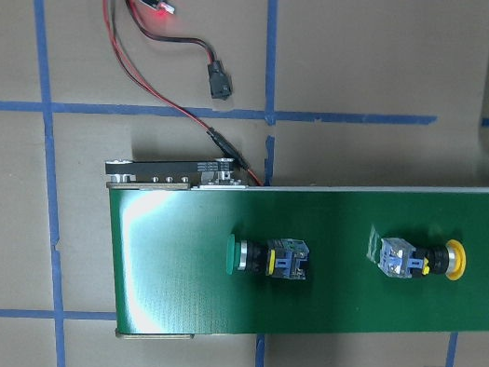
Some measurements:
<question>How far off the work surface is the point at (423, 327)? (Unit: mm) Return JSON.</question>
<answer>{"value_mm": 74}</answer>
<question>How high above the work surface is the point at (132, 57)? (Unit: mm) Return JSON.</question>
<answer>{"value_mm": 0}</answer>
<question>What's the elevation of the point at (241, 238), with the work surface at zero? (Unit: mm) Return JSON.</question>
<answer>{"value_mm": 75}</answer>
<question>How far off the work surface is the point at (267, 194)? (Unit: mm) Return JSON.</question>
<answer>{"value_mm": 75}</answer>
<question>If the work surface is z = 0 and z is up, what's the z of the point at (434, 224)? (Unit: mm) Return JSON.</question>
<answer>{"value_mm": 74}</answer>
